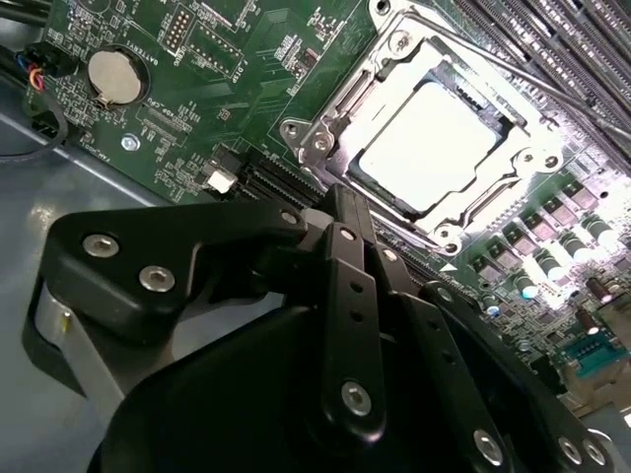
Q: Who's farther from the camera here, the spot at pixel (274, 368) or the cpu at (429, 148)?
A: cpu at (429, 148)
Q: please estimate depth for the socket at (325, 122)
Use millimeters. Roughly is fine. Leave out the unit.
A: 155
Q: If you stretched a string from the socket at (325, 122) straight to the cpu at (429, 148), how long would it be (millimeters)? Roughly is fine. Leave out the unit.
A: 43
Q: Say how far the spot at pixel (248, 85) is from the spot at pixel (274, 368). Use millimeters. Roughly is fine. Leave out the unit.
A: 118
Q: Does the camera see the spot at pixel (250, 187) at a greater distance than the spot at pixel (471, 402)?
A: yes
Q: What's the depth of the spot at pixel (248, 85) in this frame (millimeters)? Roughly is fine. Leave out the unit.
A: 154
